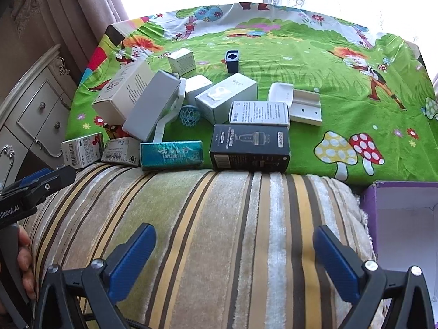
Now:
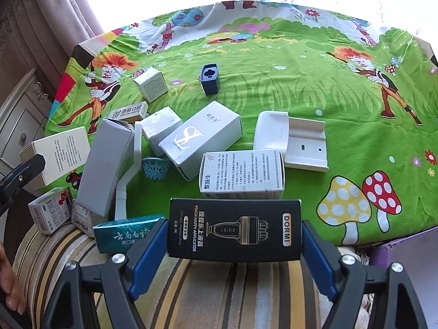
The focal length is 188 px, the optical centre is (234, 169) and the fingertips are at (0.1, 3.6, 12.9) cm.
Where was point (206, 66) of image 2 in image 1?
[229, 51]
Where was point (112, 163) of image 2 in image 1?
[162, 100]
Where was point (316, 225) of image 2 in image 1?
[314, 162]
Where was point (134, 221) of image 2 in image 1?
[175, 141]
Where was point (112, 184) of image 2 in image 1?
[159, 115]
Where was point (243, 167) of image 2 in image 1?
[261, 110]
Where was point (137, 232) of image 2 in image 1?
[180, 148]
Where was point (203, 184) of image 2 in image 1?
[232, 118]
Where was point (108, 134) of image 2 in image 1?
[161, 80]
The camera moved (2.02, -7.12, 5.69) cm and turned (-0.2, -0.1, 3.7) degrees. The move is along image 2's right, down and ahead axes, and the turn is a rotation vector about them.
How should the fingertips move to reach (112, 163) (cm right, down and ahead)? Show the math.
Same point in image 1: (162, 100)
Lens distortion: too large to triangulate
Depth by eye: about 14.4 cm
Right of the camera: about -11.0 cm
Down from the camera: about -0.6 cm
From the fingertips = (right, down, depth) - fingertips = (-11.0, -0.6, 14.4) - (0.1, 3.6, 12.9) = (-11.1, -4.2, 1.5) cm
Would the fingertips close on that exact spot? no
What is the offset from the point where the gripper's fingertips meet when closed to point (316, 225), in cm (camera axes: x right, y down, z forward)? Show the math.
Same point in image 1: (314, 162)
Lens distortion: too large to triangulate
Depth by eye: about 16.2 cm
Right of the camera: about 7.9 cm
Down from the camera: about 5.4 cm
From the fingertips = (right, down, depth) - fingertips = (7.9, 5.4, 16.2) - (0.1, 3.6, 12.9) = (7.8, 1.8, 3.3) cm
Would the fingertips close on that exact spot? no
